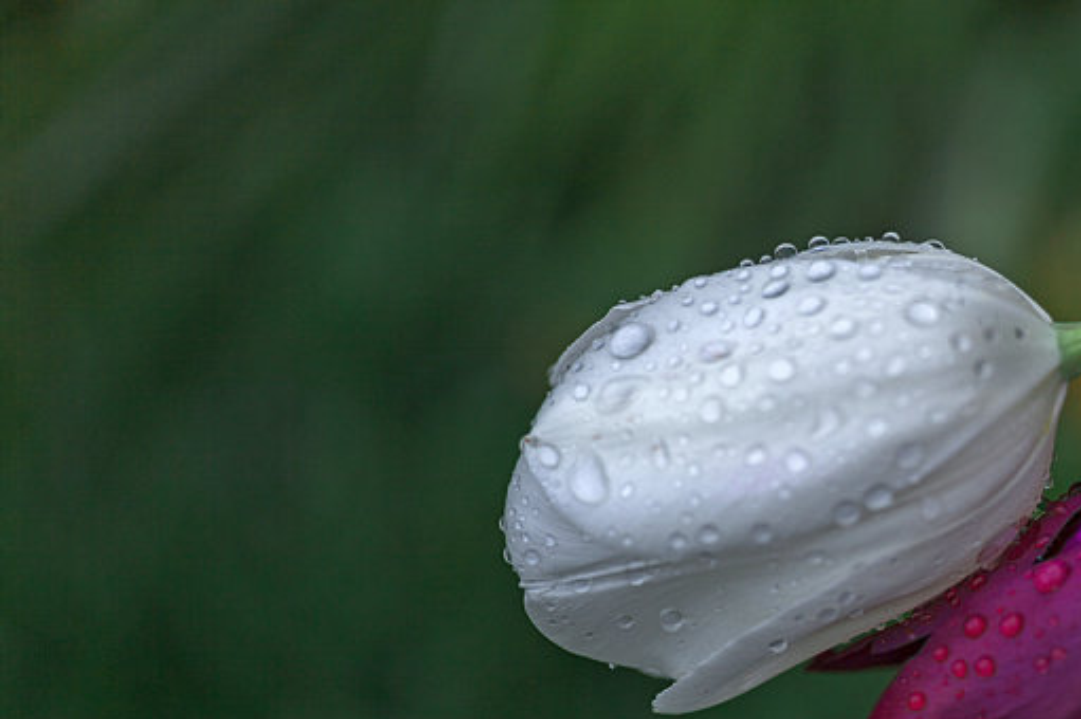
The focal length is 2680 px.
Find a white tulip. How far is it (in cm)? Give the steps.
Pixel: (781, 459)
Edge pixels: (523, 586), (1052, 328)
Span in pixels = √((1052 − 523)² + (586 − 328)²) = 589 px
Physical span ≈ 5.4 cm
Depth = focal length × physical span ÷ span in pixels = 2680 × 5.4 ÷ 589 = 24.6 cm
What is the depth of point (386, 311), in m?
0.649
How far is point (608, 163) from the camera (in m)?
0.694
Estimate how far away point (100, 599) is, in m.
0.573
